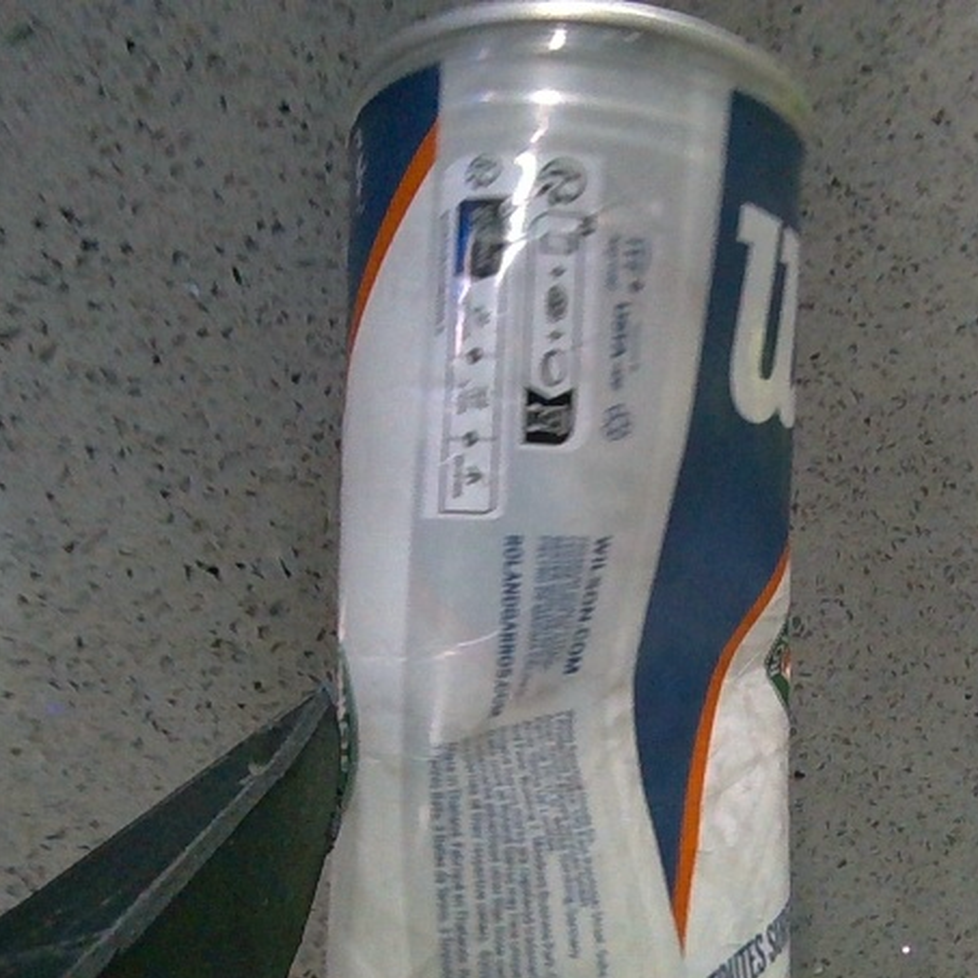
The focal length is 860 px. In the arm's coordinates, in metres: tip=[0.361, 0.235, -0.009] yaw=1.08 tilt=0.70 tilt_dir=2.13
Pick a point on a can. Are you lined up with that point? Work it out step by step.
Can: at (562, 853)
Where the gripper would land if lowered vertically: (658, 712)
Gap right in the image ≈ -0.013 m
Gap up in the image ≈ -0.016 m
Image right, in the arm's axes = (cos(yaw), sin(yaw)) = (cos(1.08), sin(1.08)) = (0.471, 0.882)
Image up, in the arm's axes = (-sin(yaw), cos(yaw)) = (-0.882, 0.471)
Move = gap right × image right + gap up × image up = -0.013 × (0.471, 0.882) + (-0.016) × (-0.882, 0.471) = (0.008, -0.019) m
New position = tip + move = (0.361, 0.235) + (0.008, -0.019) = (0.369, 0.216) m
Length of the move = √(0.008² + (-0.019)²) = 0.021 m
Lined up (within 0.02 m)? 0.021 ≥ 0.02, so no
